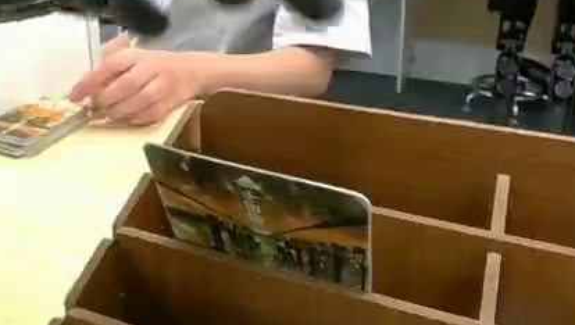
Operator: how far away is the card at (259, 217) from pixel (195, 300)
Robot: 3.7 cm
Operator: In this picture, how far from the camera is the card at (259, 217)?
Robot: 13.2 cm
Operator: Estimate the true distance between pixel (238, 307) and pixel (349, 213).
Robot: 4.6 cm
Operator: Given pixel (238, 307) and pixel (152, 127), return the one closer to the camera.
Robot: pixel (238, 307)
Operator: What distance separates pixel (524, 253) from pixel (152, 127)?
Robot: 41.0 cm
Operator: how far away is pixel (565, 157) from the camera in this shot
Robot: 15.7 cm
